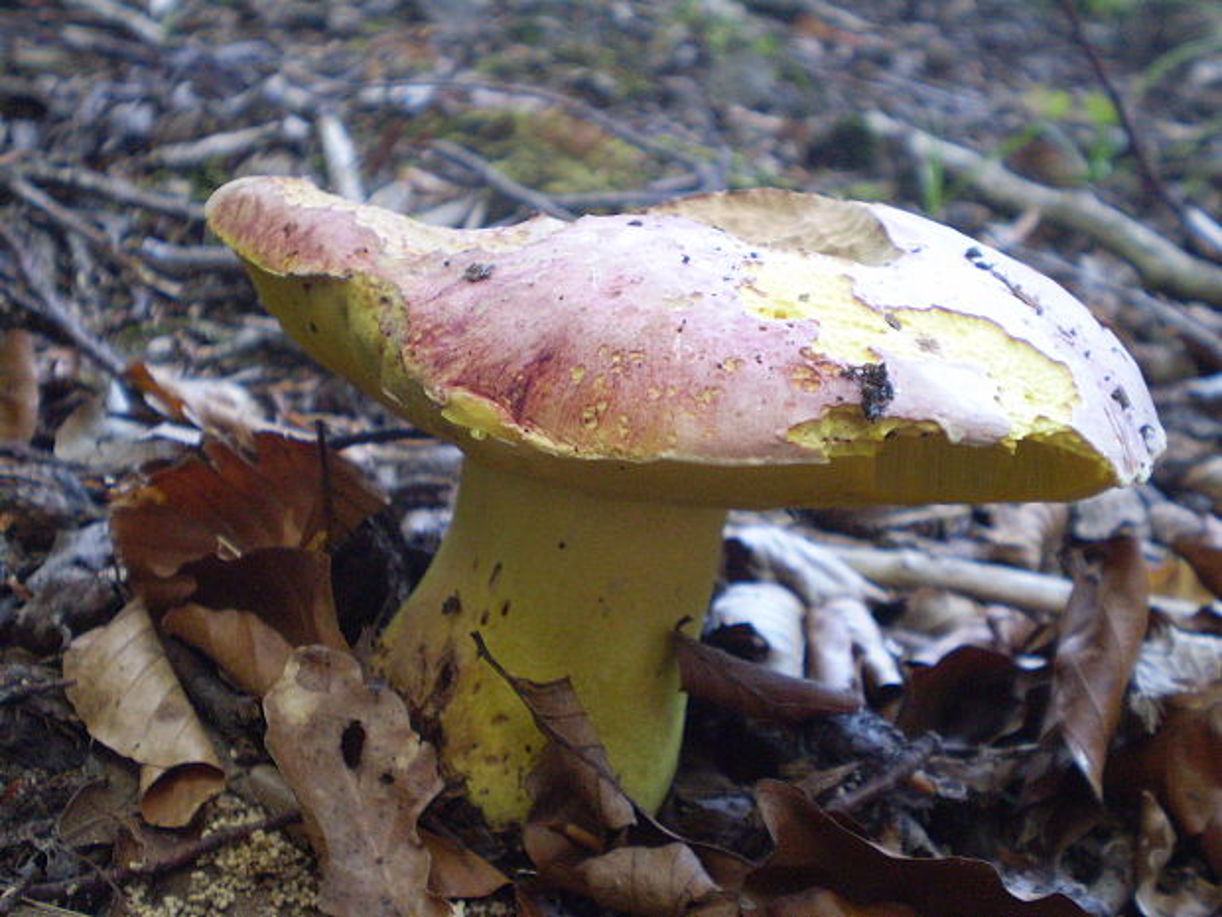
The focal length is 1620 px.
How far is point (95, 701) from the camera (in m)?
0.204
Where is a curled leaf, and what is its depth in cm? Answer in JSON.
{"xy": [1098, 651], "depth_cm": 23.7}
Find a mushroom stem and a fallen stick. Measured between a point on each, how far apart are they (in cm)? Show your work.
Mushroom stem: pixel (552, 630), depth ≈ 20.8 cm
Fallen stick: pixel (974, 578), depth ≈ 29.0 cm
Offset across the image ≈ 7.3 cm
Depth offset = 29.0 - 20.8 = 8.2 cm
Distance = √(offset across the image² + depth offset²) = √(7.3² + 8.2²) = 11.0 cm
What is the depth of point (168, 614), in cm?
21.3
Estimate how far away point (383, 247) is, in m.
0.185
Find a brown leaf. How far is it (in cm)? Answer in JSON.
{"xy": [237, 507], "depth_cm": 22.7}
